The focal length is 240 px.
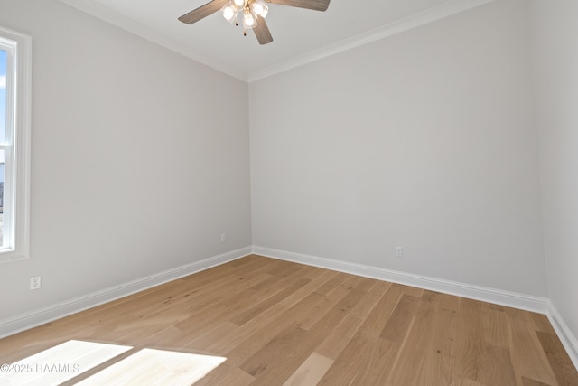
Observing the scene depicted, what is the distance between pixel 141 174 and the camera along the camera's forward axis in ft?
9.13

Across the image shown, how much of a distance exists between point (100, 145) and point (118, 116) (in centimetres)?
37

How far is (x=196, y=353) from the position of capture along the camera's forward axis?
171cm

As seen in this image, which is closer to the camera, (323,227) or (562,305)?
(562,305)

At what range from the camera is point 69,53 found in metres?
2.29

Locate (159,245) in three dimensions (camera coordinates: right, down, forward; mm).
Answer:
(-1568, 634, 2945)

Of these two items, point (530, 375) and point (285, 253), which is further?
point (285, 253)

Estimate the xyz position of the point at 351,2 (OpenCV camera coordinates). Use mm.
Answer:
(632, -1918, 2451)

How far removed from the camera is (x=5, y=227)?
6.64ft

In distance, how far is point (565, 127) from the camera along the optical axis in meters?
1.62

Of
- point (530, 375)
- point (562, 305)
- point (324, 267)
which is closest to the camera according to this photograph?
point (530, 375)

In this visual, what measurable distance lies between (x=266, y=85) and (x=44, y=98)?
2.72 meters

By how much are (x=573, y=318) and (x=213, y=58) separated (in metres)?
4.50

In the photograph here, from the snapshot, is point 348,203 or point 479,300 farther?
point 348,203

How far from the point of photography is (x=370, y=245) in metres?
3.04

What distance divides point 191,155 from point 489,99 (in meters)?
3.41

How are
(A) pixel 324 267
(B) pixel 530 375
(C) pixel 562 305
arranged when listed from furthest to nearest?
(A) pixel 324 267, (C) pixel 562 305, (B) pixel 530 375

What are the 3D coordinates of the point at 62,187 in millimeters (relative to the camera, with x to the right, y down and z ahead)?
(-2074, -50, 2232)

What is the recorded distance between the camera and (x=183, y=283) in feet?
9.68

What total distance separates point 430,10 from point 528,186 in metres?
2.02

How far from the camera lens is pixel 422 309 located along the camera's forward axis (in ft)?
7.38

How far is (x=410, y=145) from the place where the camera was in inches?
109

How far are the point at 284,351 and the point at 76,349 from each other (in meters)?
1.52
